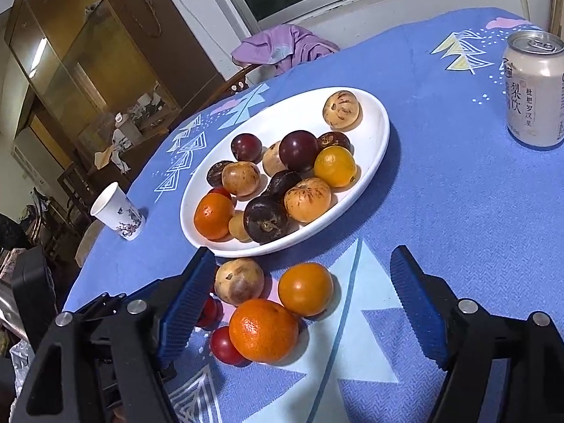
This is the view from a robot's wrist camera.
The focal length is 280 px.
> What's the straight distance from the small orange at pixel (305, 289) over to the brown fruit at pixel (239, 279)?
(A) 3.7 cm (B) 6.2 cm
B
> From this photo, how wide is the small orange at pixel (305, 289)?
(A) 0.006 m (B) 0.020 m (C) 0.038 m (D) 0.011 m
C
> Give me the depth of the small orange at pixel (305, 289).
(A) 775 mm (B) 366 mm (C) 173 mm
C
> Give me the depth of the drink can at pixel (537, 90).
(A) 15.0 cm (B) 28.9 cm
A
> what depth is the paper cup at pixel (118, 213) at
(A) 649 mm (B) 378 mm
B
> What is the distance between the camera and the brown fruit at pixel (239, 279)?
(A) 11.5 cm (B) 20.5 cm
B
